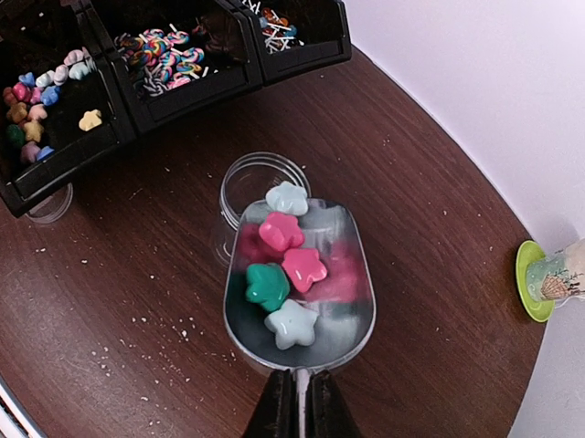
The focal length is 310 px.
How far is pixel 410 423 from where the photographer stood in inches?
11.45

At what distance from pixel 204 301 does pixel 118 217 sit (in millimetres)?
122

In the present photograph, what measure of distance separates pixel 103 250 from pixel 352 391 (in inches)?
11.45

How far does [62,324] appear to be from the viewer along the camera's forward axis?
0.221 meters

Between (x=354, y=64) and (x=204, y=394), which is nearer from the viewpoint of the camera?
(x=204, y=394)

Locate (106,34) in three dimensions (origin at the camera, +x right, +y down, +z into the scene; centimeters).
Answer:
(-15.4, -14.8, 18.7)

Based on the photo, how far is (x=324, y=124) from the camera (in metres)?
0.409

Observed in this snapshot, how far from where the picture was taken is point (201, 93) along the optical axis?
23.7 centimetres

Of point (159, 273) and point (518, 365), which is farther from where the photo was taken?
point (518, 365)

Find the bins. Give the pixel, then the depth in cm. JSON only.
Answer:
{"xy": [175, 109], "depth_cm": 22.8}

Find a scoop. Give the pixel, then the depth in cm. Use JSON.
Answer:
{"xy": [352, 319], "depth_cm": 10.8}

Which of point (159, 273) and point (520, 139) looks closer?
point (159, 273)

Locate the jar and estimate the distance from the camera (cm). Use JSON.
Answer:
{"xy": [248, 178], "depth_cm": 34.1}

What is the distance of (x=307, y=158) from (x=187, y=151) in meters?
0.144

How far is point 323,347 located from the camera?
0.101 meters

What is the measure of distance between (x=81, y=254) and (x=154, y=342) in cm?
11.3

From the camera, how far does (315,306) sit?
0.119 m

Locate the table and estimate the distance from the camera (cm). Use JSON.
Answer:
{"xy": [439, 275], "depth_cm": 38.0}

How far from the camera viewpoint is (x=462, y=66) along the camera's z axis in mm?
422

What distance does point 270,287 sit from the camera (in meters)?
0.121

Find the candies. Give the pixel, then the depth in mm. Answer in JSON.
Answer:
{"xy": [303, 266], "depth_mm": 131}

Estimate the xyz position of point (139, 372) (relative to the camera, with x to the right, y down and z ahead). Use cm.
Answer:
(-14.3, 14.2, 23.3)
